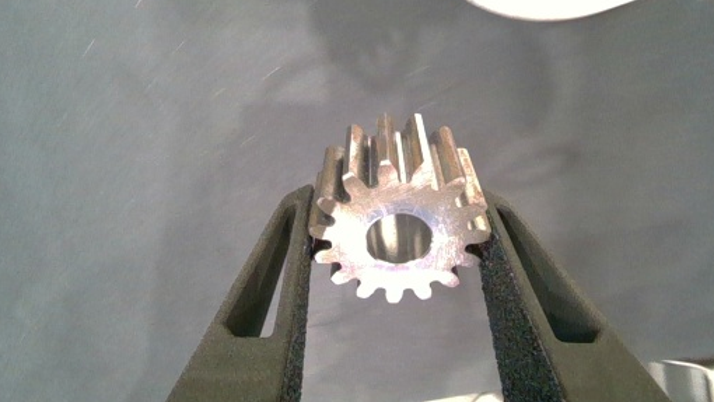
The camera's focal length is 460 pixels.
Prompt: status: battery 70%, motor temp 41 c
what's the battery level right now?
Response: the battery is at 70%.

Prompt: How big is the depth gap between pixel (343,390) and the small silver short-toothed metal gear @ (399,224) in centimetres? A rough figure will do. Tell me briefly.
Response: Approximately 18 cm.

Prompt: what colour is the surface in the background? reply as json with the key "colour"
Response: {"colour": "grey"}

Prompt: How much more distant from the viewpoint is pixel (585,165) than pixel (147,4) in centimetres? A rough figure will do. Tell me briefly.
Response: Approximately 4 cm.

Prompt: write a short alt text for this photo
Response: metal gear held between gripper fingers

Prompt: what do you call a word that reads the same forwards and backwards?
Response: it's called a palindrome.

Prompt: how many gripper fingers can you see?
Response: two fingers

